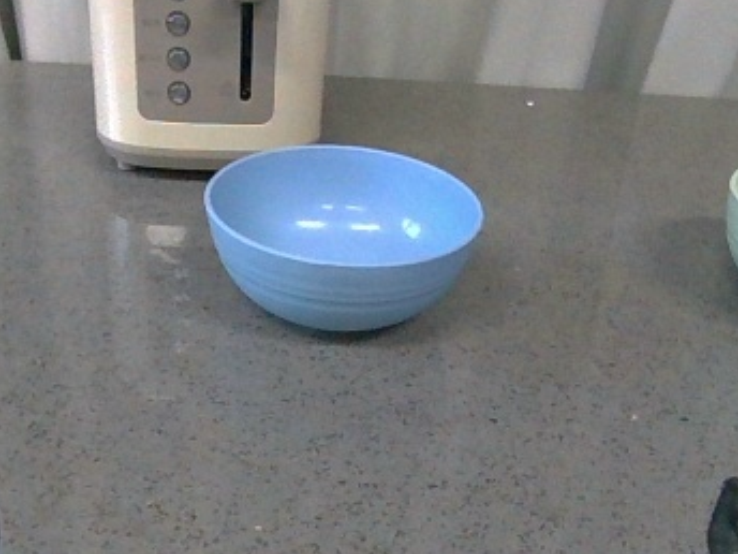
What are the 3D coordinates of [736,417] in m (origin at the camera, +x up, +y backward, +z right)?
(-0.062, -0.393, 0.160)

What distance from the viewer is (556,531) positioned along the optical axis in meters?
0.317

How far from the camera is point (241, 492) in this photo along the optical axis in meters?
0.314

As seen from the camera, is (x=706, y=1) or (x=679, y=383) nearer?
(x=679, y=383)

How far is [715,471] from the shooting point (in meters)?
0.358

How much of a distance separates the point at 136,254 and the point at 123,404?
0.137m

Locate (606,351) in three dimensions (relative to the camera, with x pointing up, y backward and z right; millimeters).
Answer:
(-36, -429, 113)

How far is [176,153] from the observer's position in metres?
0.544

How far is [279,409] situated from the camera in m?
0.362

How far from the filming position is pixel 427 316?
1.452 ft

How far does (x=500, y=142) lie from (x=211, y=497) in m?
0.447

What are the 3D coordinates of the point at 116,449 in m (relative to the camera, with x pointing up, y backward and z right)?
(-0.069, -0.328, -0.100)

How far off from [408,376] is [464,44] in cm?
49.3

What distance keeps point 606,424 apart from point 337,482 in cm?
12.5

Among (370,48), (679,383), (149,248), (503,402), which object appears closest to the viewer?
(503,402)

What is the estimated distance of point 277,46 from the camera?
0.514 meters

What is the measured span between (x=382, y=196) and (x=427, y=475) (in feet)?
0.644

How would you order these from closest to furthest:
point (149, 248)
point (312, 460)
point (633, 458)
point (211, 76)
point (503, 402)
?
point (312, 460)
point (633, 458)
point (503, 402)
point (149, 248)
point (211, 76)

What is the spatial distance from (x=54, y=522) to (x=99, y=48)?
328 mm

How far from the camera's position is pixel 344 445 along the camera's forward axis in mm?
345

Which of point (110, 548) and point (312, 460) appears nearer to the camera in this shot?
point (110, 548)

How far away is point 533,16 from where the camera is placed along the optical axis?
0.779 meters

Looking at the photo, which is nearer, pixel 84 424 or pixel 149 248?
pixel 84 424
